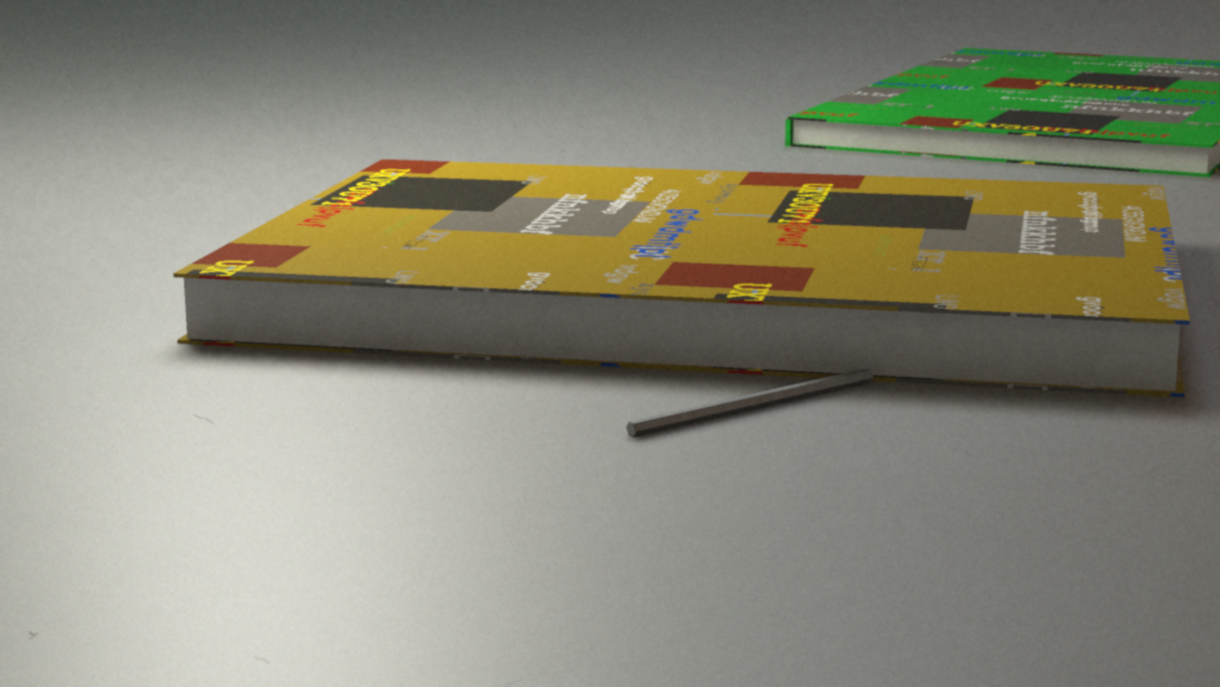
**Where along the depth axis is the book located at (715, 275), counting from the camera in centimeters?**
51.5

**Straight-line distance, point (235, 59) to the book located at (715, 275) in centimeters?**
59.4

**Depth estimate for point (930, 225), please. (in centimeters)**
57.1

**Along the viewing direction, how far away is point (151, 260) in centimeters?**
61.5

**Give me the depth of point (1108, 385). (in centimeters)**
47.9

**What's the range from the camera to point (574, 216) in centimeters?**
58.6

